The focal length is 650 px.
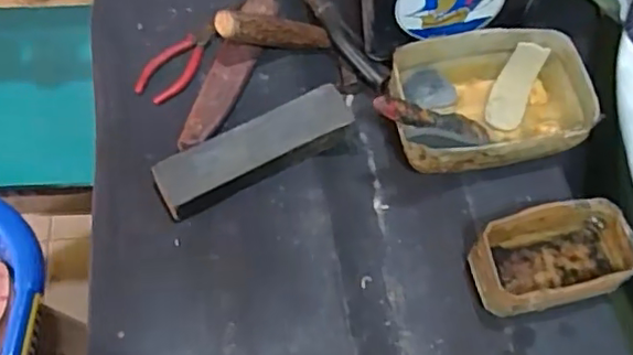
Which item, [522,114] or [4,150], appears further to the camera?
[4,150]

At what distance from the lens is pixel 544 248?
58.8 centimetres

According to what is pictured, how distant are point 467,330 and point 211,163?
27.9 centimetres

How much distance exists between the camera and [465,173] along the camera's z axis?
0.631 metres

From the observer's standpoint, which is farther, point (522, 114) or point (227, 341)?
point (522, 114)

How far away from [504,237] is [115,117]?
39.8cm

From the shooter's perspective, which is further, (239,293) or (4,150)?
(4,150)

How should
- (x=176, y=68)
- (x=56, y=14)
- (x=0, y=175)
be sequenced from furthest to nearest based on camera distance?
(x=56, y=14)
(x=0, y=175)
(x=176, y=68)

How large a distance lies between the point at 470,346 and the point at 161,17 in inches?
18.63

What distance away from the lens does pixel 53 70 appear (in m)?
1.017

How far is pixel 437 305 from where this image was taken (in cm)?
61.0

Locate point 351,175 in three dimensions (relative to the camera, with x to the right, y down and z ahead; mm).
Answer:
(36, -2, 672)

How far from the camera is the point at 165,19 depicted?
72.0cm

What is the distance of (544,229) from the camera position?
0.582 meters

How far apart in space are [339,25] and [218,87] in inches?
6.70

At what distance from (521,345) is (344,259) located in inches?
6.82

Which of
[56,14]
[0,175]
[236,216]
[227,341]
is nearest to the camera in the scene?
[227,341]

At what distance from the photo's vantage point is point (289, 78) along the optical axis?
720 millimetres

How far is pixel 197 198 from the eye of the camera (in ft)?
1.944

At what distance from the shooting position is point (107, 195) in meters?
0.623

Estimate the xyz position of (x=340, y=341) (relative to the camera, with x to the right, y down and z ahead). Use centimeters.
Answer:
(2.1, 14.2, 56.4)

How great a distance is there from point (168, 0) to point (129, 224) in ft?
0.905

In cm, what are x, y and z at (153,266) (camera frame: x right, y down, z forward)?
(-14.9, 8.1, 59.3)
